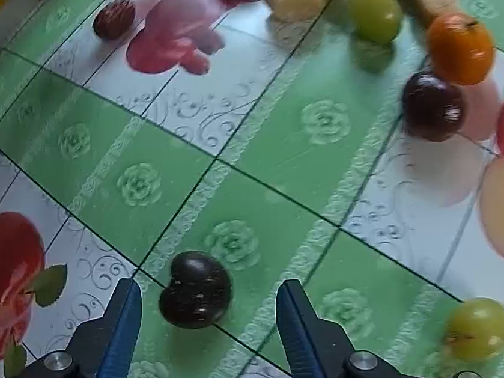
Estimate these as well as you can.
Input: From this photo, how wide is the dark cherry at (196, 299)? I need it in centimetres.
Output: ~2.3 cm.
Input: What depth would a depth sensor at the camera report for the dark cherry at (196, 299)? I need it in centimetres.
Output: ~12.6 cm.
